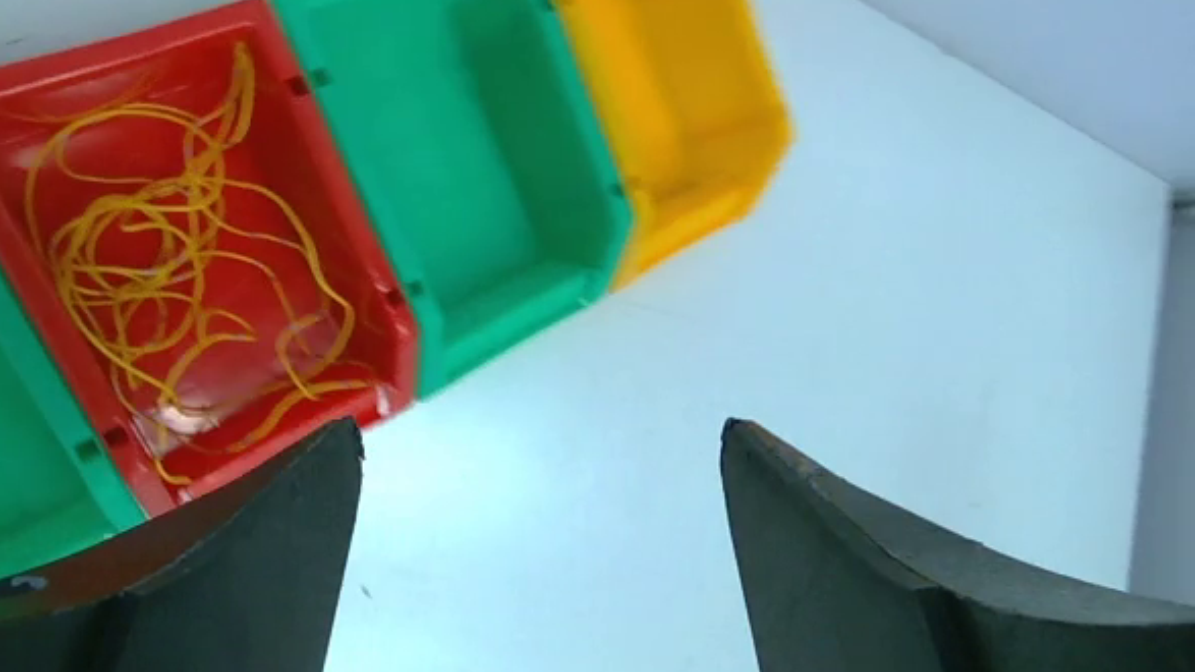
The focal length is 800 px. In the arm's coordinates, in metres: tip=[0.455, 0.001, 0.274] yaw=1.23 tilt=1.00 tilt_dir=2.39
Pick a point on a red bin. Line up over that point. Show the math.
Red bin: at (96, 51)
Going straight down, the gripper lands at: (254, 380)
Gap right in the picture ≈ -0.066 m
Gap up in the picture ≈ 0.115 m
Picture right, in the arm's axes = (cos(yaw), sin(yaw)) = (cos(1.23), sin(1.23)) = (0.334, 0.942)
Picture up, in the arm's axes = (-sin(yaw), cos(yaw)) = (-0.942, 0.334)
Move = gap right × picture right + gap up × picture up = -0.066 × (0.334, 0.942) + 0.115 × (-0.942, 0.334) = (-0.130, -0.024) m
New position = tip + move = (0.455, 0.001) + (-0.130, -0.024) = (0.325, -0.023) m
Length of the move = √((-0.130)² + (-0.024)²) = 0.132 m
Lined up before the move (within 0.02 m)? 0.132 ≥ 0.02, so no
